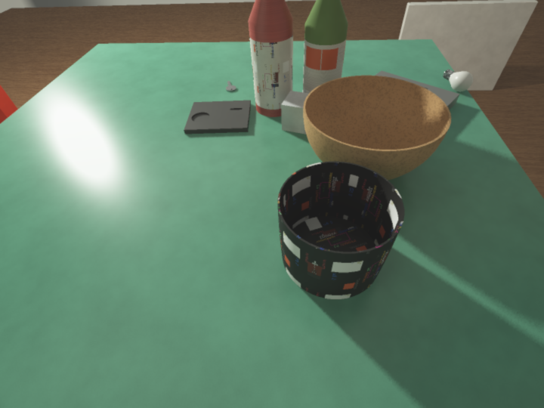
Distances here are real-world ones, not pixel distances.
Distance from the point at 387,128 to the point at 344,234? About 199 millimeters
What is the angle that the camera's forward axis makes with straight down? About 42°
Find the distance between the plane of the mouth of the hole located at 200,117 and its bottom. About 3 millimeters
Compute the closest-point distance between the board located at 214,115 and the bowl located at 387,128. About 122 millimeters
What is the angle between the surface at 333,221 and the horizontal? About 0°
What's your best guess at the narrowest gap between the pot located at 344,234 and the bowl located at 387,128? About 22 millimeters
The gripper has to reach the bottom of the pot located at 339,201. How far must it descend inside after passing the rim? About 85 millimeters
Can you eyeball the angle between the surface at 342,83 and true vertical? About 2°
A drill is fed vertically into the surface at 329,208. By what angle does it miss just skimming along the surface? About 3°
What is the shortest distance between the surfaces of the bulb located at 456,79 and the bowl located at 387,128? About 202 millimeters
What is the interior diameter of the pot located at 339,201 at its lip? About 111 millimeters
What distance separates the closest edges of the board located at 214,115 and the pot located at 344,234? About 212 millimeters
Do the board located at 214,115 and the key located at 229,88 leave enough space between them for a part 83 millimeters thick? No
